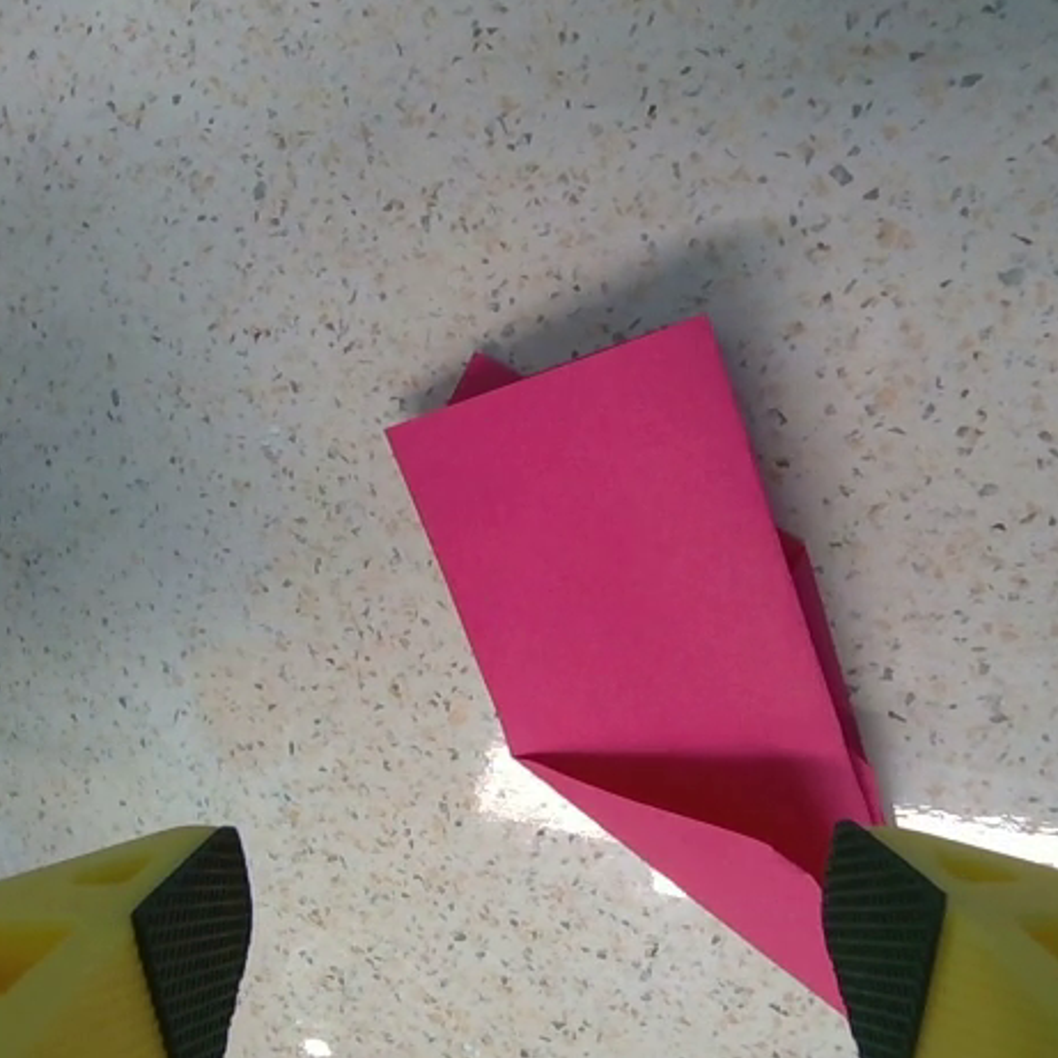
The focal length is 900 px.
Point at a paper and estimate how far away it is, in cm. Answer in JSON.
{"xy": [636, 602], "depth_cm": 21.3}
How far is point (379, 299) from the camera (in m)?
0.240
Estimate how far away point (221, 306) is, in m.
0.262
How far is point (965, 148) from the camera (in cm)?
17.8
